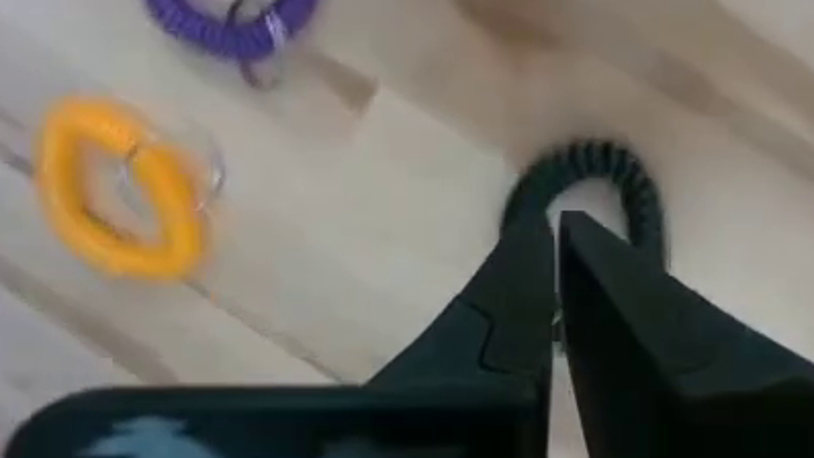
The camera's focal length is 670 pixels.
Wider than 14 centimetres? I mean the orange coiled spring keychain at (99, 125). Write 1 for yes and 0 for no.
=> 0
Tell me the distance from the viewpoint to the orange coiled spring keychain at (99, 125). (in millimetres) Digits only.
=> 189
